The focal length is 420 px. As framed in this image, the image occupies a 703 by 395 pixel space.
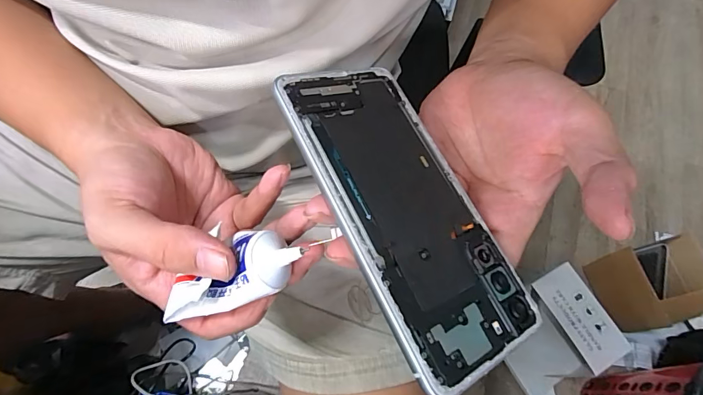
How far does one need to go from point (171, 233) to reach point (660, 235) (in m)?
1.08

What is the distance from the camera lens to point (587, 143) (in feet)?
0.62

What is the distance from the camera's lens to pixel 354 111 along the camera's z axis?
20.4 centimetres

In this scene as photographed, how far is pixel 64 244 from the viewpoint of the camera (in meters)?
0.41

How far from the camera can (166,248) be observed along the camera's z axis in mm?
196

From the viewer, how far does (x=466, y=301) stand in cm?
17.8

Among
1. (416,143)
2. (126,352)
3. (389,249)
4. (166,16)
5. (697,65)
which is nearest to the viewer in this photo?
(389,249)

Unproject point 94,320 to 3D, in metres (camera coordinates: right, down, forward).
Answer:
(-0.424, 0.203, 0.701)

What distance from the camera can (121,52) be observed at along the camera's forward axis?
0.934ft

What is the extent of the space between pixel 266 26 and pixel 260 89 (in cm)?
4.2

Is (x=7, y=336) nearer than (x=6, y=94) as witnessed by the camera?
No

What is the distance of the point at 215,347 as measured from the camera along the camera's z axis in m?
0.81

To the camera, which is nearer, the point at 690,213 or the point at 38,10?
the point at 38,10

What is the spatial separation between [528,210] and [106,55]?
0.971 ft

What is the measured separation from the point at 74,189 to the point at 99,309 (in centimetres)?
40.0

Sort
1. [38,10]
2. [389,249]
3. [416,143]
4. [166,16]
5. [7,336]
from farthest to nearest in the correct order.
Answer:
[7,336] → [38,10] → [166,16] → [416,143] → [389,249]

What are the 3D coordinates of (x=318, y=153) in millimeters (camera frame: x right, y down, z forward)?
(-14, -20, 182)

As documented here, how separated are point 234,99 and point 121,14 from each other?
8.2 centimetres

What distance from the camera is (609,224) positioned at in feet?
0.53

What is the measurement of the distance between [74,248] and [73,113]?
0.721 ft

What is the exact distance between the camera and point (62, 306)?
2.017 feet

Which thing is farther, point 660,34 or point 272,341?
point 660,34

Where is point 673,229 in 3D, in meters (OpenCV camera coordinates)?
(0.730, 0.072, 0.937)
